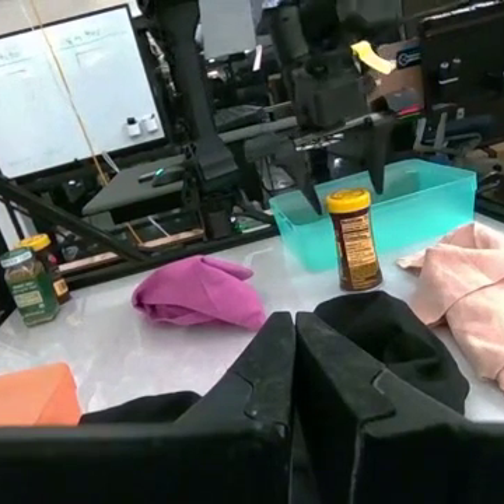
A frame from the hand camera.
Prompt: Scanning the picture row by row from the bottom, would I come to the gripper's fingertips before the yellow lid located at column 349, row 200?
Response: Yes

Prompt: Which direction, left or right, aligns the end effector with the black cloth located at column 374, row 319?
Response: Right

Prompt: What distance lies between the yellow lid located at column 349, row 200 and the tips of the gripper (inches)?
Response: 14 in

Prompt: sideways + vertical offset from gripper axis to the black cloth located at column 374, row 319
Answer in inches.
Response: 3 in right, 4 in down

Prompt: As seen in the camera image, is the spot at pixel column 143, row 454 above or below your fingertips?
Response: Below

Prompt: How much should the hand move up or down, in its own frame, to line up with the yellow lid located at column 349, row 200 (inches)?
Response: 2 in down

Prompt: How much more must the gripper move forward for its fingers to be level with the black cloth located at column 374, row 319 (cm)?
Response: 20 cm

